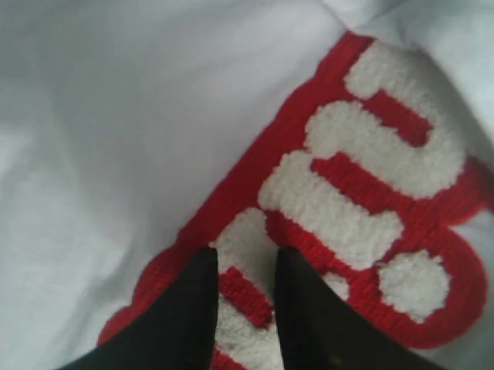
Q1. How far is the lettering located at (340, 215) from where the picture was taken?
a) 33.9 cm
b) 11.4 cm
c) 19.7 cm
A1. b

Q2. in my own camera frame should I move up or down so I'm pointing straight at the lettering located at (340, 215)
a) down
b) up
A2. b

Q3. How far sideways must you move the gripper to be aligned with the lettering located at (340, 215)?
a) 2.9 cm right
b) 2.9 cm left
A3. a

